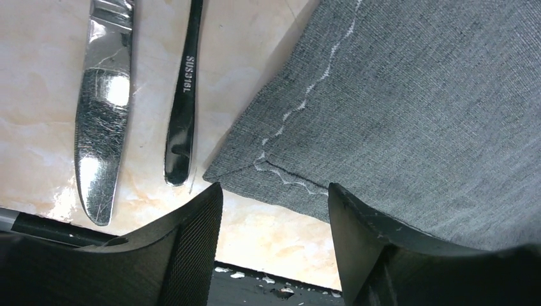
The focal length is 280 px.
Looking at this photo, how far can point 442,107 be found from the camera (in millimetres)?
173

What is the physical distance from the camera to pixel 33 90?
11.1 cm

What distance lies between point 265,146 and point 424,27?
0.336ft

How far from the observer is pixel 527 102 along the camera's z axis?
0.190 metres

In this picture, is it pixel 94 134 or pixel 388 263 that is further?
pixel 94 134

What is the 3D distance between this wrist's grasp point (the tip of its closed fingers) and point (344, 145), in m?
0.053

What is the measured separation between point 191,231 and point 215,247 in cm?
4.3

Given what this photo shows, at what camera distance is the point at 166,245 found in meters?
0.071

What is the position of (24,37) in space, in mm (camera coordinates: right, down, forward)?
(-92, -43, 100)

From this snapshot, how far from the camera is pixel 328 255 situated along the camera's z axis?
24.0 cm

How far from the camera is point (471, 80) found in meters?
0.165

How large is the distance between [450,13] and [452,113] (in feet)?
0.218

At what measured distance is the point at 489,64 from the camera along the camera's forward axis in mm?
162

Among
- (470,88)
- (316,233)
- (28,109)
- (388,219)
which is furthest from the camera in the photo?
(316,233)

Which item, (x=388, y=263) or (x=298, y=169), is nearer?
(x=388, y=263)

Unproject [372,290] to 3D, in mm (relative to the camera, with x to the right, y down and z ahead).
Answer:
(28, 39, 79)

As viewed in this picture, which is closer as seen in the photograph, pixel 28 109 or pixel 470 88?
pixel 28 109

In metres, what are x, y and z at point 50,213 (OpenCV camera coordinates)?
(-0.120, 0.033, 0.145)

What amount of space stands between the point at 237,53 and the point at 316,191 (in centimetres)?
10.6

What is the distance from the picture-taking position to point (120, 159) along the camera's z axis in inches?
5.34

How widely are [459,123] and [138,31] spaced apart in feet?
0.645

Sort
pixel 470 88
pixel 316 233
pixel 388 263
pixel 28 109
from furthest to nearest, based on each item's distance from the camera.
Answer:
1. pixel 316 233
2. pixel 470 88
3. pixel 28 109
4. pixel 388 263

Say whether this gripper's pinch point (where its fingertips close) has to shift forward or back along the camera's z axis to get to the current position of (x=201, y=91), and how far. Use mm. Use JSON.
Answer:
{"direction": "back", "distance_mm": 21}

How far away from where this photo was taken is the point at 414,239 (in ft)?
0.245

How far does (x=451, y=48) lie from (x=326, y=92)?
0.242 feet

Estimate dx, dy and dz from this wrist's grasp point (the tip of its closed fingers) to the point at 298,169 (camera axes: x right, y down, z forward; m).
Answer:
(0.015, -0.009, 0.023)

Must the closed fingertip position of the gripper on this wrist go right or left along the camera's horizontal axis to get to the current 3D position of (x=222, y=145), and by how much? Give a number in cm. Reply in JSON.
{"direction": "left", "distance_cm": 2.8}
